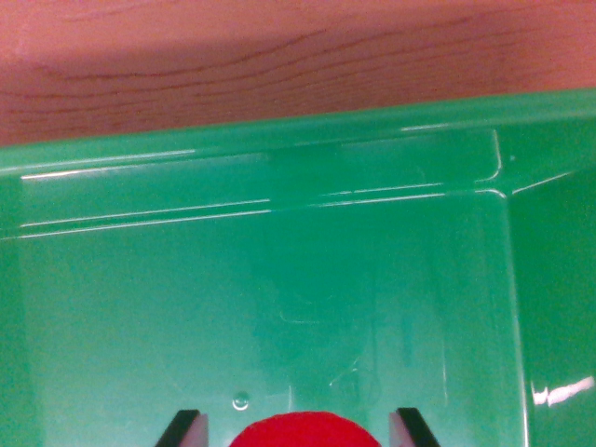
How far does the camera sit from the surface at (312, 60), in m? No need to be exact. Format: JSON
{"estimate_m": 0.25}
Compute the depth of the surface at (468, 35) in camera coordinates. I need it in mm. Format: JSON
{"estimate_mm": 250}
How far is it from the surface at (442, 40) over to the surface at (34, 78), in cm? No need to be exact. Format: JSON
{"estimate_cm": 18}
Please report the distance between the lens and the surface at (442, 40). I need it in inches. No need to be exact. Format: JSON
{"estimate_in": 10}
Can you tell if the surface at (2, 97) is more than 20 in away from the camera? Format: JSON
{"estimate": false}
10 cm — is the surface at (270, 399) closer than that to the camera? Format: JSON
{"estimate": false}
